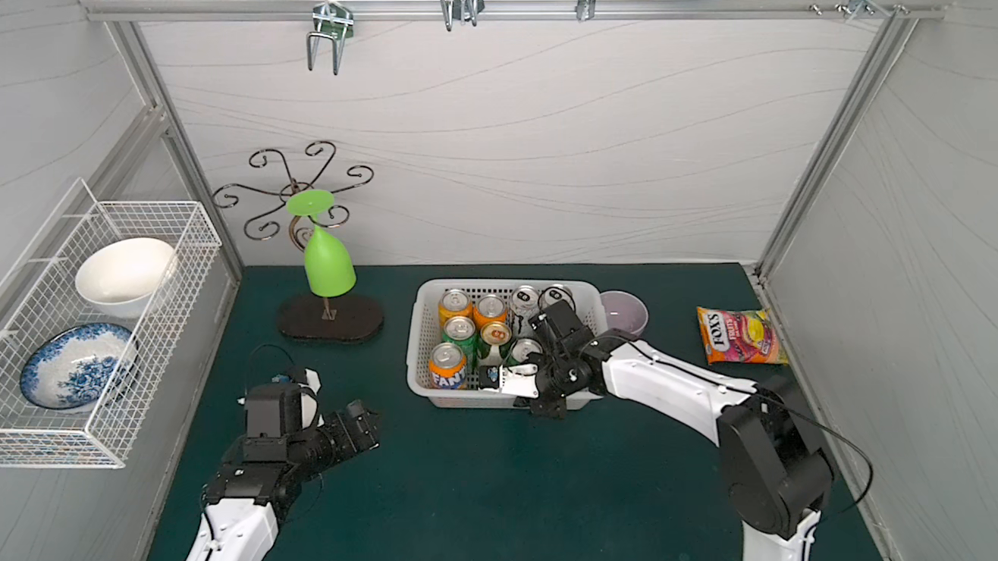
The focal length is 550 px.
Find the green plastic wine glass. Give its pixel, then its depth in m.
(330, 273), 0.955 m
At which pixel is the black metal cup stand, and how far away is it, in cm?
(335, 318), 113.8 cm
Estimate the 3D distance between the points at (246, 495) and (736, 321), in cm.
94.7
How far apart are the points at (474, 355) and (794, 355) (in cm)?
68.5
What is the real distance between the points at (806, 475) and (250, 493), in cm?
54.7
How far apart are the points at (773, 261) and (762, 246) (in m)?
0.042
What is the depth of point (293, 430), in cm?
65.7
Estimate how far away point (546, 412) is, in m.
0.842
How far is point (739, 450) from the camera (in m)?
0.508
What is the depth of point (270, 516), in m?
0.558
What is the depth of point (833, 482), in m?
0.543
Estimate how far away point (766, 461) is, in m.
0.513
